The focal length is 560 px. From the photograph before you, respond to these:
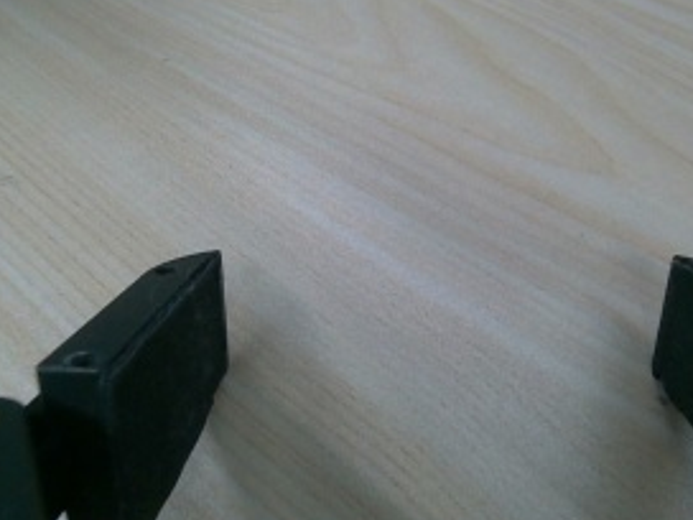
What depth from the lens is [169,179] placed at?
0.410 ft

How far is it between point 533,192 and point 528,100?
27mm

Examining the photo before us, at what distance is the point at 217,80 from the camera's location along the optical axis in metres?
0.138

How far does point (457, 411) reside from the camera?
97 millimetres

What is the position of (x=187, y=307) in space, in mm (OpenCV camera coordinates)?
(-21, 6, 77)

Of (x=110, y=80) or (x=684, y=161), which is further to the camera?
(x=110, y=80)

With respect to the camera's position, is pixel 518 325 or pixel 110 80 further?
pixel 110 80

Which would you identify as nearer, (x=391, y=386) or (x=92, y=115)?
(x=391, y=386)

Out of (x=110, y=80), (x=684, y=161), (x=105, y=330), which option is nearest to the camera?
(x=105, y=330)

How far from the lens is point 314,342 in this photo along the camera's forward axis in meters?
0.105

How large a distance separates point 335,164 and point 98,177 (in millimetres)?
53

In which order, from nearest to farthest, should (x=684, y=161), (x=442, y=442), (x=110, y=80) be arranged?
(x=442, y=442)
(x=684, y=161)
(x=110, y=80)

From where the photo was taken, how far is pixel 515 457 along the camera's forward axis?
3.67 inches

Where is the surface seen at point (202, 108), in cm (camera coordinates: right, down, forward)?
(-3.4, -3.6, 13.4)

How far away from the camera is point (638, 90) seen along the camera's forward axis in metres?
0.128

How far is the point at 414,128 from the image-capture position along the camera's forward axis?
0.417 ft

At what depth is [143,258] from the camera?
0.116 m

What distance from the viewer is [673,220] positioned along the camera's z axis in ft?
0.365

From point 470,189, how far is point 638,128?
0.044 meters

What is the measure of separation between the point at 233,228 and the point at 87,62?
6.6 centimetres

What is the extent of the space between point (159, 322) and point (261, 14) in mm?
108

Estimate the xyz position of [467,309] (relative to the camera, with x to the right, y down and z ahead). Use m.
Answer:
(0.023, 0.010, 0.106)

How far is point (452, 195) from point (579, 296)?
0.110 ft
